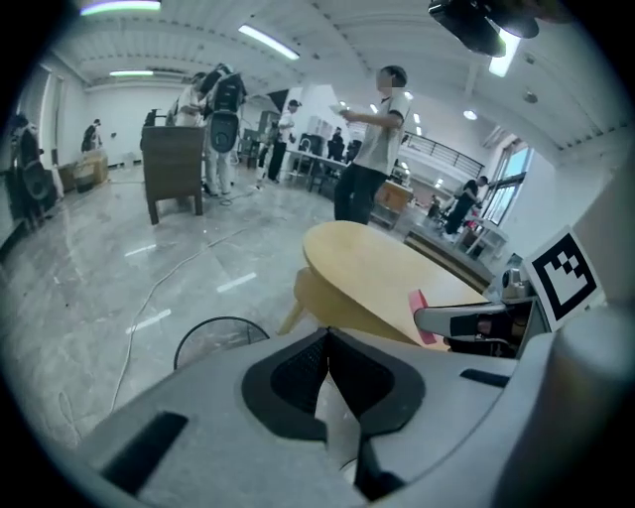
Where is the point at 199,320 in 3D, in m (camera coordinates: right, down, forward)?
(-0.522, 0.275, 0.502)

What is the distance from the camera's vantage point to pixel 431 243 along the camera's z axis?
2.105 m

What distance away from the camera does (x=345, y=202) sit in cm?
127.6

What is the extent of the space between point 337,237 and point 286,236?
910 mm

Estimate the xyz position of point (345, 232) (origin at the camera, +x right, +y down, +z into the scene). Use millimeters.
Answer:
(77, -82, 519)

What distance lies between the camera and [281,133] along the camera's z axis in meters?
2.235

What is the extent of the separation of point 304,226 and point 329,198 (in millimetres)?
1860

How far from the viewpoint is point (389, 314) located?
0.853 ft

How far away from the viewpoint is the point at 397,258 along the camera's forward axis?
0.478m

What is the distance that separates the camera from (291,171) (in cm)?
349.5

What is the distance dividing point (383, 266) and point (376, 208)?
2598mm

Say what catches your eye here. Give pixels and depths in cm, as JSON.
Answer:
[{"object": "bin", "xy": [220, 338], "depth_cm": 48.7}, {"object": "person", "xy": [369, 149], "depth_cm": 95.1}]

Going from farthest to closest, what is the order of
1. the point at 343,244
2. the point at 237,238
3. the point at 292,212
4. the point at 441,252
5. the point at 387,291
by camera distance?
the point at 441,252, the point at 292,212, the point at 237,238, the point at 343,244, the point at 387,291

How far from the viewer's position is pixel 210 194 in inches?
61.62

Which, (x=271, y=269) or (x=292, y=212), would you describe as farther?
(x=292, y=212)

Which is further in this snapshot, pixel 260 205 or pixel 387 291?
pixel 260 205

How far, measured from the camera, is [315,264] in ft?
1.047

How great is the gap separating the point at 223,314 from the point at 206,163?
72.91 inches
